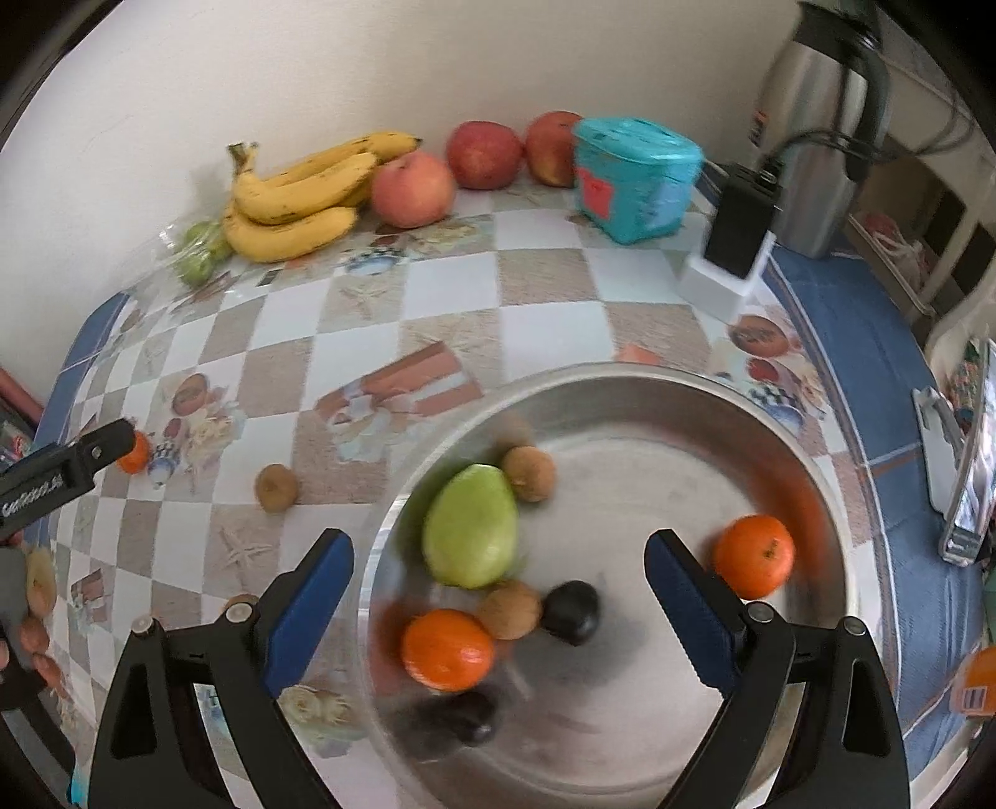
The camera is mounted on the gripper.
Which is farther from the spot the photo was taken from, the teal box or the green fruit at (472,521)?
Between the green fruit at (472,521) and the teal box, the one that lies farther from the camera is the teal box.
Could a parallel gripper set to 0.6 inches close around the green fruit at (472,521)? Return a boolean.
False
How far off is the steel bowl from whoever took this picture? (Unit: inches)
From the viewpoint of this photo, the steel bowl is 5.2 inches away.
